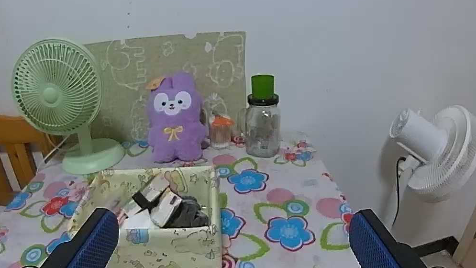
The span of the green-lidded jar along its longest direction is 0.190 m.
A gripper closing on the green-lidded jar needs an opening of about 0.079 m.
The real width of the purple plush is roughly 0.126 m.
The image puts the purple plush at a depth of 0.665 m.
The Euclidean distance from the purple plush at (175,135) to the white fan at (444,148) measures 0.697 m.
